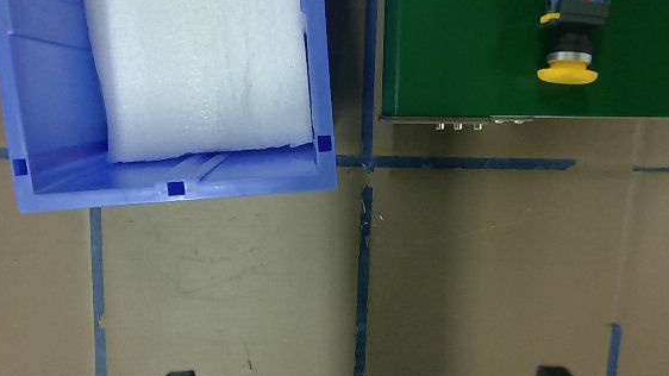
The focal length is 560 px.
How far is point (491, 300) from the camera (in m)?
0.516
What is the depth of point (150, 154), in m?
0.447
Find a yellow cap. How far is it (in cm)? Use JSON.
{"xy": [566, 71], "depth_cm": 39.2}
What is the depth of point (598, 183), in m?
0.498
